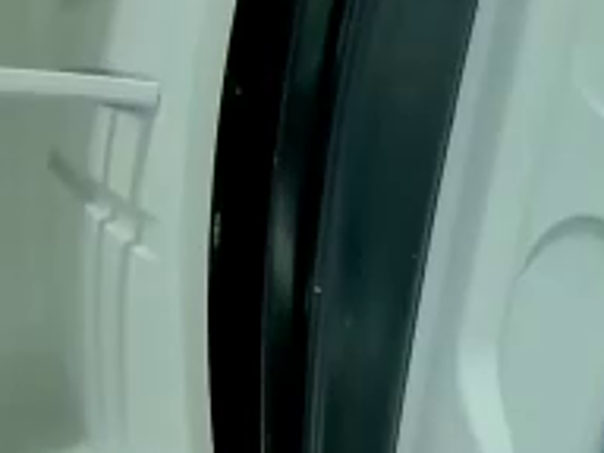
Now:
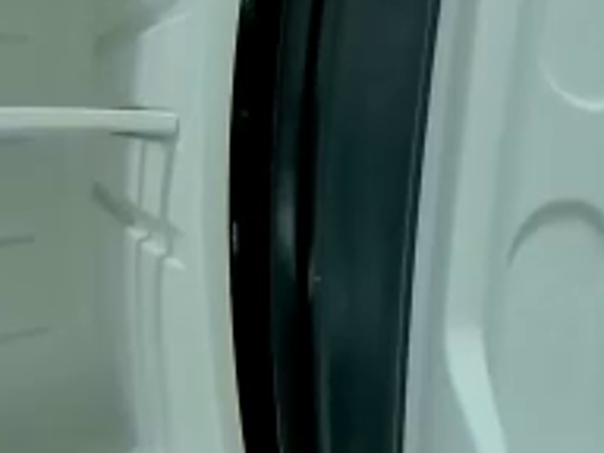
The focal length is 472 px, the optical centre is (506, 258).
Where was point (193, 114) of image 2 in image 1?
[177, 86]
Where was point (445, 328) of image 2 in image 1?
[457, 342]
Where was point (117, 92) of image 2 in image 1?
[88, 52]
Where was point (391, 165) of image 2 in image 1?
[411, 166]
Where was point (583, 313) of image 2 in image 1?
[587, 331]
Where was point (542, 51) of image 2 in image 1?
[578, 55]
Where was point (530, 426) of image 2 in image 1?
[522, 443]
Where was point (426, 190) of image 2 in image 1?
[445, 196]
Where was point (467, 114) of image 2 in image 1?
[502, 118]
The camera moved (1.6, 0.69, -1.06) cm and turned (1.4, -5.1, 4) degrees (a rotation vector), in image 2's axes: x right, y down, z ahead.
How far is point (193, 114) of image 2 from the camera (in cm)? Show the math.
In image 1: (177, 86)
Lens distortion: too large to triangulate
Estimated depth ≈ 12.5 cm
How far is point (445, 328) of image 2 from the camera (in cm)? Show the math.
In image 1: (457, 342)
Lens distortion: small
Corrected for the turn = (457, 342) rotated by (-1.4, 5.1, -4) degrees = (505, 355)
Shift in x = 505 - 445 = 60 px
Pixels from centre = 505 - 506 = -1 px
Depth = (focal length * move right - pixels from centre * move ahead) / shift = (472 * 1.6 - (-1) * (-1.06)) / 60 = (755.2 - 1.06) / 60 = 754.14 / 60 = 12.6 cm
